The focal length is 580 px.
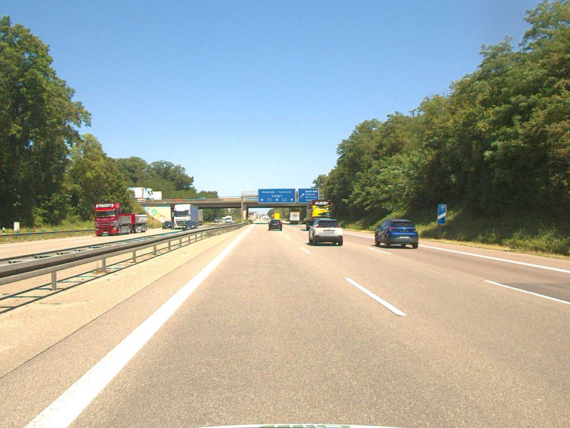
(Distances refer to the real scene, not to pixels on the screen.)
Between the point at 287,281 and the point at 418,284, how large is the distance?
10.6 ft

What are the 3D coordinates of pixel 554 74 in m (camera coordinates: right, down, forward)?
(18.77, -9.29, 40.43)

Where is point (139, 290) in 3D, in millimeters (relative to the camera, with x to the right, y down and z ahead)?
(-3182, 1589, 12520)

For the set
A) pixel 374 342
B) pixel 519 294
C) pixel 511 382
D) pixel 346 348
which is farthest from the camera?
pixel 519 294

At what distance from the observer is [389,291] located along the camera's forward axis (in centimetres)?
1280

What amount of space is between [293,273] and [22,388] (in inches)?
459

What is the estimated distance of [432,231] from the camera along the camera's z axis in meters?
52.6

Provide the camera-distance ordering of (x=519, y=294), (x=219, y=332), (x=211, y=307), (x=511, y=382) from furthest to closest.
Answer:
1. (x=519, y=294)
2. (x=211, y=307)
3. (x=219, y=332)
4. (x=511, y=382)

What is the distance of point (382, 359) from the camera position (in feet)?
21.3

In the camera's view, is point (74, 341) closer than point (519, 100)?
Yes

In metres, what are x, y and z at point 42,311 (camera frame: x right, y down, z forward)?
(-4.16, 1.59, 9.79)

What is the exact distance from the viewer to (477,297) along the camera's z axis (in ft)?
39.1

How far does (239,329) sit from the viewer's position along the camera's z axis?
8153 millimetres

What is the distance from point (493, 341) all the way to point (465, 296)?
465cm

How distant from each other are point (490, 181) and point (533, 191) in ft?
21.5

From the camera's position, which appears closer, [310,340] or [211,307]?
[310,340]

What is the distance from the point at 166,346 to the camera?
6.98 meters

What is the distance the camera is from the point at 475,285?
14231 mm

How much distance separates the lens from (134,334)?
7.72 m

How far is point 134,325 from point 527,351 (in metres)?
5.32

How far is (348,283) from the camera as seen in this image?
46.5 ft

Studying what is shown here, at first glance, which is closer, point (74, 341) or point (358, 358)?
point (358, 358)

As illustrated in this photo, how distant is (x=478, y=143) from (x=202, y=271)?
34471mm
